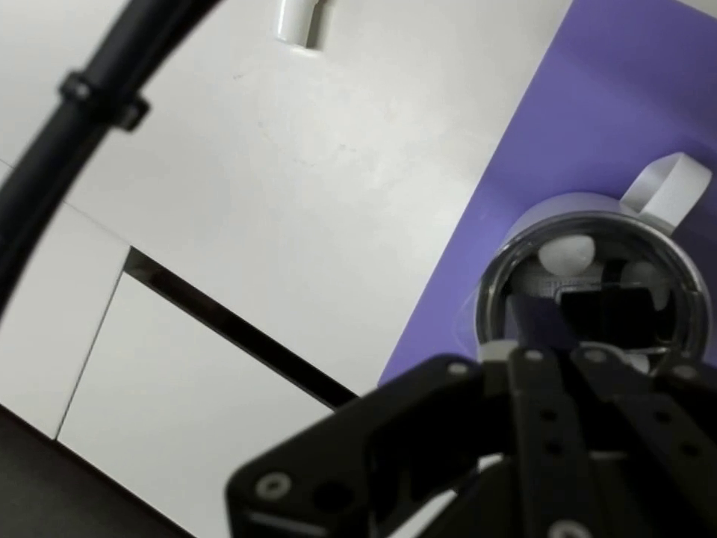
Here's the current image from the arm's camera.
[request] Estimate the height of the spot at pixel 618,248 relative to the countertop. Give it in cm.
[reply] 10.2 centimetres.
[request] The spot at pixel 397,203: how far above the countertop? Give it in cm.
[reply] 0.0 centimetres.
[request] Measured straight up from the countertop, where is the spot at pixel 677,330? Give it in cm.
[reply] 10.9 centimetres.
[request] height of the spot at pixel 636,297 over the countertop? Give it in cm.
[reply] 10.9 centimetres.
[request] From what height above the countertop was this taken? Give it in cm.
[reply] 30.3 centimetres.
